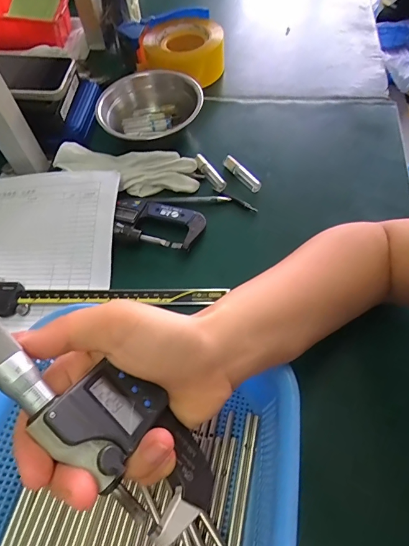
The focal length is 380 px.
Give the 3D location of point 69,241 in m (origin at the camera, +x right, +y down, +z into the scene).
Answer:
(-0.142, -0.033, 0.398)

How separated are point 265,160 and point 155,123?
0.471ft

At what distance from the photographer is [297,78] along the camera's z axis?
0.582 metres

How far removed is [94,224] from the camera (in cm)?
39.7

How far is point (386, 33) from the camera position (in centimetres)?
134.1

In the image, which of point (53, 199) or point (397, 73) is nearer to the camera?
point (53, 199)

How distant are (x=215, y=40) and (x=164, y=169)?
8.58 inches

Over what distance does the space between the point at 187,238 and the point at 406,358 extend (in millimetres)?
233

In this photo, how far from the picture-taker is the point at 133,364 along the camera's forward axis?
18.5 centimetres

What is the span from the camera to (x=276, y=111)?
485mm

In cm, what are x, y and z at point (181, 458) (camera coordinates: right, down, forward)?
(-1.2, 9.7, 19.8)

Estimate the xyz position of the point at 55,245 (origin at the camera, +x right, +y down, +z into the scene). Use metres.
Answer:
(-0.159, -0.029, 0.400)

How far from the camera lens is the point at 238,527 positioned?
0.878 ft

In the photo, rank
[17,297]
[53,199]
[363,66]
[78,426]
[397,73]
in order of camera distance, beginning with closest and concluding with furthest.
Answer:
[78,426]
[17,297]
[53,199]
[363,66]
[397,73]

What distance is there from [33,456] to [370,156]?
0.434 meters

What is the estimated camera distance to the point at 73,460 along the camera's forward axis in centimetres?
16.5

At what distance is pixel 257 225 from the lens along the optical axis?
16.35 inches

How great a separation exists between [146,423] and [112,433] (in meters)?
0.019

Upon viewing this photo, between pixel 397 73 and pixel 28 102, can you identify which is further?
pixel 397 73

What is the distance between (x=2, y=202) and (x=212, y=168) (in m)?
0.244

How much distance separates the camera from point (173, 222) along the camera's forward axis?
15.95 inches

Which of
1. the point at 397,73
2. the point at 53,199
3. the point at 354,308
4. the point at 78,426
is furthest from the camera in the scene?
the point at 397,73
